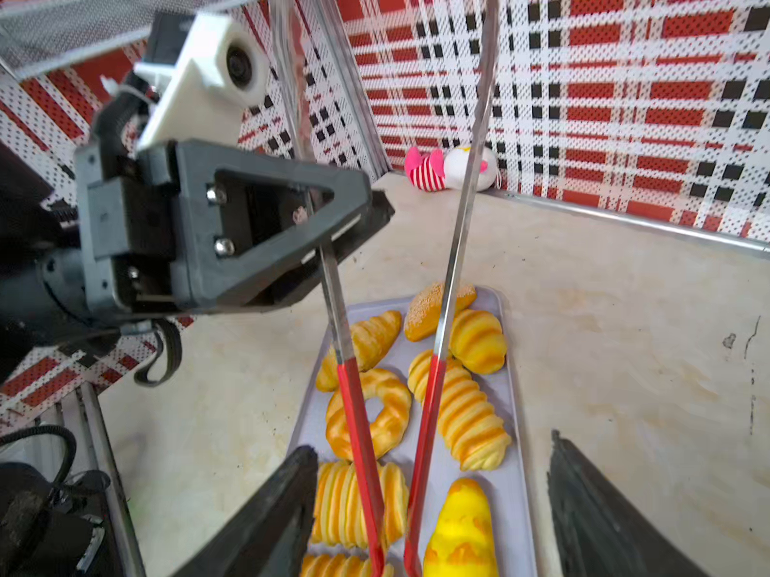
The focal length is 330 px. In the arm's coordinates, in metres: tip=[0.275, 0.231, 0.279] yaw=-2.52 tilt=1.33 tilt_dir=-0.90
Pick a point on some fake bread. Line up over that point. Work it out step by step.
Fake bread: at (469, 418)
Spot straight below the gripper: below the image
Gap right in the image ~ -0.006 m
Gap up in the image ~ 0.127 m
Image right, in the arm's axes = (cos(yaw), sin(yaw)) = (cos(-2.52), sin(-2.52)) = (-0.813, -0.582)
Image up, in the arm's axes = (-sin(yaw), cos(yaw)) = (0.582, -0.813)
Move = gap right * image right + gap up * image up = -0.006 * (-0.813, -0.582) + 0.127 * (0.582, -0.813) = (0.079, -0.100) m
Goal = tip + move = (0.275, 0.231) + (0.079, -0.100) = (0.354, 0.131) m
Length of the move = sqrt(0.079**2 + (-0.100)**2) = 0.127 m
Already lined up (within 0.02 m)? 0.127 >= 0.02, so no
